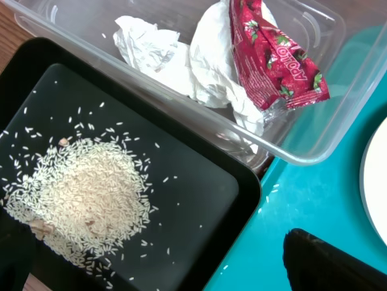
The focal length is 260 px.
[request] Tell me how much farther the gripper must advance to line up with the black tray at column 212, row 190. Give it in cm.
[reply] 14.7 cm
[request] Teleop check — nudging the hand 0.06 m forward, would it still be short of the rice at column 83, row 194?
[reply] Yes
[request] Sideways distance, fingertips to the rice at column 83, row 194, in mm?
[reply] Left 80 mm
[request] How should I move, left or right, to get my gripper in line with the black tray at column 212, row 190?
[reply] Right
